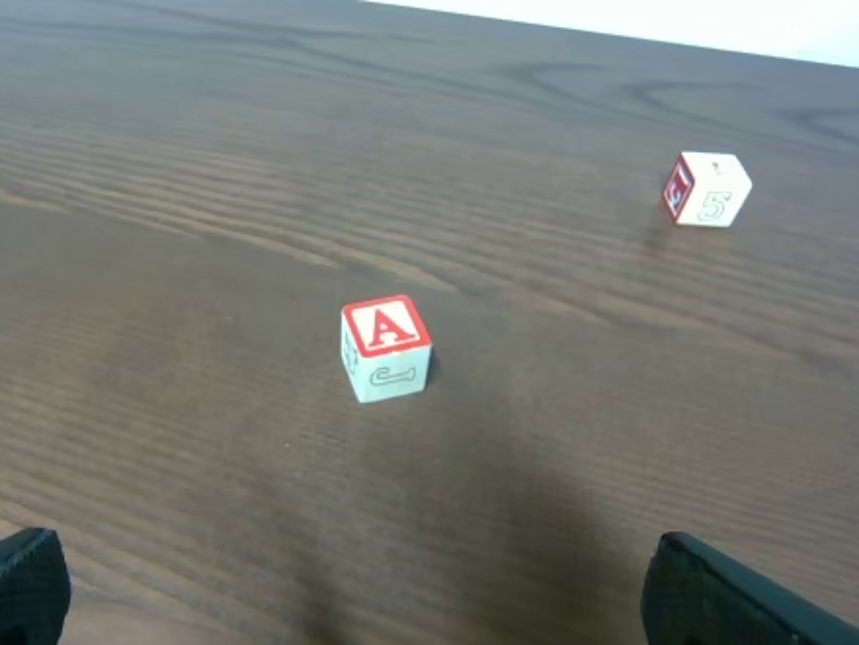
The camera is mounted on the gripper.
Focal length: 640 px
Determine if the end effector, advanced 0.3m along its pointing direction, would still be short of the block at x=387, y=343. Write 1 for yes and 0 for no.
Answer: 0
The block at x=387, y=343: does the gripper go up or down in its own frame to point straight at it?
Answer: down
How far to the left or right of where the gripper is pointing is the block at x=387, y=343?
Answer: right: 0.015m
